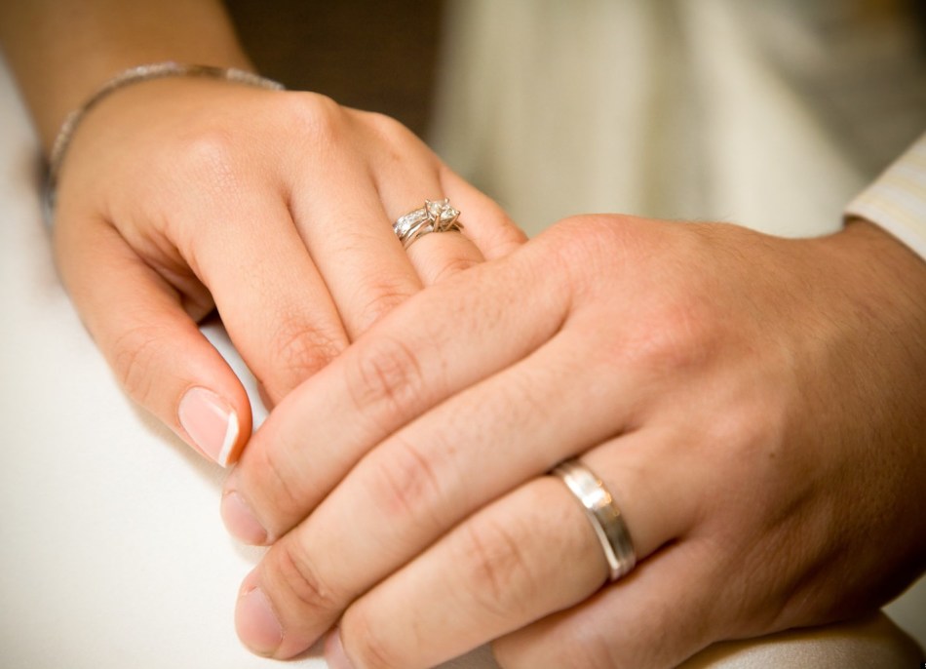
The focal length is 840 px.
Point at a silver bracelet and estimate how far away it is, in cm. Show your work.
Position in the image: (125, 82)
Opposite edges: (49, 156), (251, 72)
Size in the image = √((251 − 49)² + (156 − 72)²) = 219 px
Actual size ≈ 5.3 cm
Depth = focal length × actual size / size in the image = 840 × 5.3 / 219 = 20.3 cm
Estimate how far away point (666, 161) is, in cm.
26.9
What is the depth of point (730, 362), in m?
0.143
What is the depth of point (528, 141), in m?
0.279
